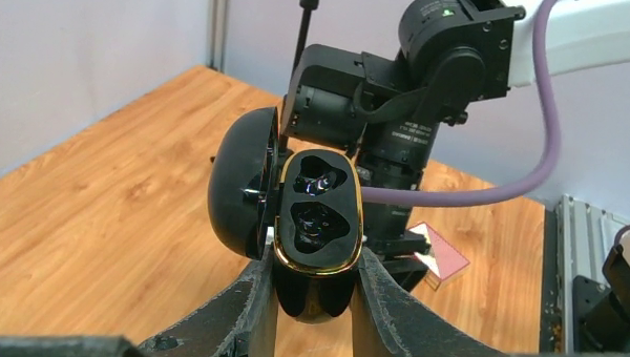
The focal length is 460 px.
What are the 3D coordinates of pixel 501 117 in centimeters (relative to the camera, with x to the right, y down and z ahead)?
(32.4, -10.6, 78.8)

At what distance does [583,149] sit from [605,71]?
0.14m

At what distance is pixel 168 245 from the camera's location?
1.829ft

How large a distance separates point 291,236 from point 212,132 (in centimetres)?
66.6

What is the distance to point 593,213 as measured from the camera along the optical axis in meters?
0.79

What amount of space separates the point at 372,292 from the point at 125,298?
0.46m

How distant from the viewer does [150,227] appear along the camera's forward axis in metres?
0.57

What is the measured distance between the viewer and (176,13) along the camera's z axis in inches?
31.62

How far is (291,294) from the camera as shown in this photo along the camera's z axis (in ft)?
0.38

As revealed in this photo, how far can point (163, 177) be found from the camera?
2.127 feet

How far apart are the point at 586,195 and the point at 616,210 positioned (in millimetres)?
58

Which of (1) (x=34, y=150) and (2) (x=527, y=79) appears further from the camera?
(1) (x=34, y=150)

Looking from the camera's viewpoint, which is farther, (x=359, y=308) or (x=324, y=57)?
(x=324, y=57)

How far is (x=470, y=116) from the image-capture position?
2.650ft

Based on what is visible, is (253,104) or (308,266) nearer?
(308,266)

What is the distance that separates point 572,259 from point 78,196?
0.72m

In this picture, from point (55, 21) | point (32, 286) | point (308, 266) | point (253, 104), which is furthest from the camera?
point (253, 104)

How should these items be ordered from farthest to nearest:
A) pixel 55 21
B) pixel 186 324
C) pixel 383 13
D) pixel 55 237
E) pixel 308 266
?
pixel 383 13 → pixel 55 21 → pixel 55 237 → pixel 308 266 → pixel 186 324

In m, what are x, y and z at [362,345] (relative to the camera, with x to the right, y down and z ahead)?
(0.011, 0.039, 0.104)

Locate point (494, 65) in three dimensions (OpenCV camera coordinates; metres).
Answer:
(0.118, -0.074, 0.300)

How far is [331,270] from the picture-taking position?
108 millimetres

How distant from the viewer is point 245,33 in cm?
90.9

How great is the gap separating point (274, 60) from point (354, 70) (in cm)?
62.2
